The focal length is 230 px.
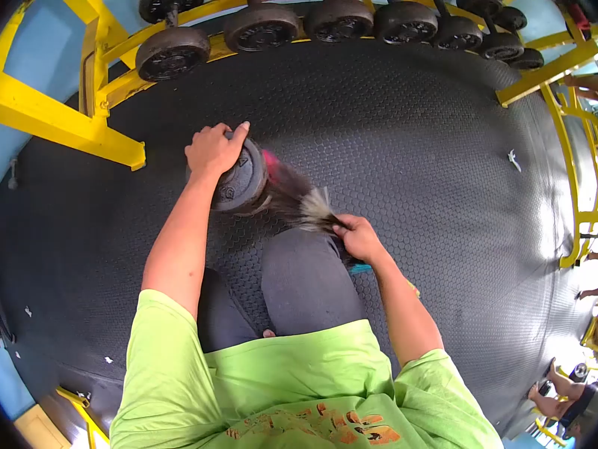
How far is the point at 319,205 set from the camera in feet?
1.430

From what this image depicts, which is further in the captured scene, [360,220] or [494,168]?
[494,168]

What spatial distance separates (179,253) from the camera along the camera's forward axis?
264 mm

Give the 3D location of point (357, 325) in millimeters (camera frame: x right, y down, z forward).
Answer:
(93, 163, 338)

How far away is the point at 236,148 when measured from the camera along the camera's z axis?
0.378 meters

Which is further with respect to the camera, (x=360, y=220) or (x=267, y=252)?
(x=360, y=220)

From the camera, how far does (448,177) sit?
25.75 inches

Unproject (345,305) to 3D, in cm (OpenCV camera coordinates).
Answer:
(6.9, 12.2, 33.1)

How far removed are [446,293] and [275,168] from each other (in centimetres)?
69.4

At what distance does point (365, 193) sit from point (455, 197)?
0.349 meters

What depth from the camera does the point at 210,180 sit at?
34.1cm

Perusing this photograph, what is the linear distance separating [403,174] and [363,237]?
0.364 m

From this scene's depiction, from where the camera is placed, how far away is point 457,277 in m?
0.662

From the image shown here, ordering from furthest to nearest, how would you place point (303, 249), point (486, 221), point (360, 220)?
point (486, 221) → point (360, 220) → point (303, 249)

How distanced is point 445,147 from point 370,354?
27.86 inches

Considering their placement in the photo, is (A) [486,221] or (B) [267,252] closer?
(B) [267,252]

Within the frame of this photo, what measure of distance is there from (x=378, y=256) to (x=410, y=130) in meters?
0.499

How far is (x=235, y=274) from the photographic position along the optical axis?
2.049 ft

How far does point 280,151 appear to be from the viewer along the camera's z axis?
0.630m

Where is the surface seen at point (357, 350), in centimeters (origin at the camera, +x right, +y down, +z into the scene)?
(8.8, 19.4, 30.9)

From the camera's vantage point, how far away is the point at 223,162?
363mm

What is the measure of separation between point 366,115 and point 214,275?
62.0cm

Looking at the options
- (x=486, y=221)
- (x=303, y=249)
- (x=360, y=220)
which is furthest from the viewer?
(x=486, y=221)
